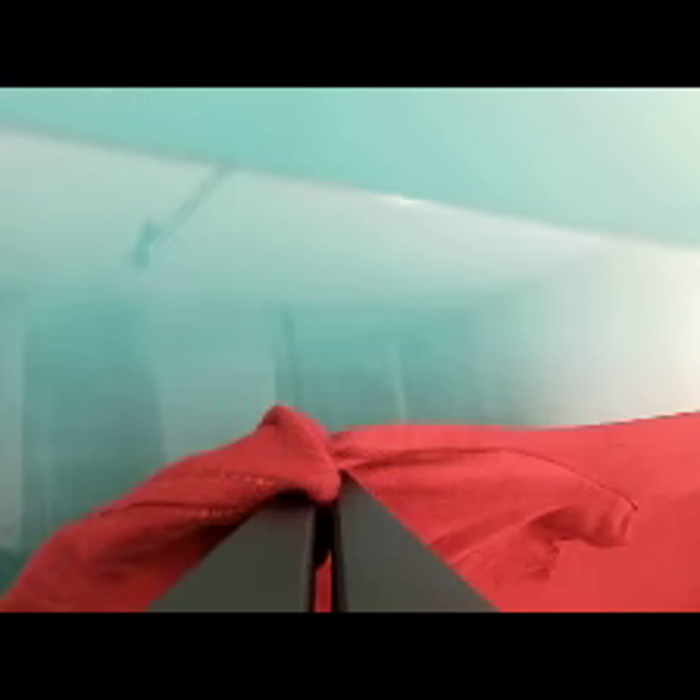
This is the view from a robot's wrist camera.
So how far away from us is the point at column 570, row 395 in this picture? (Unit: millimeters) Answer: Approximately 510 mm.
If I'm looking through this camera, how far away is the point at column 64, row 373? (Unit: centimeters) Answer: The camera is 33 cm from the point at column 64, row 373.
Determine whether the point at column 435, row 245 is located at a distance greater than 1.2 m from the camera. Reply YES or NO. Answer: NO.
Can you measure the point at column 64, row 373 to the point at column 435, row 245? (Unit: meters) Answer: 0.25 m
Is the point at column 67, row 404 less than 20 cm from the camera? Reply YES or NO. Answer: NO.
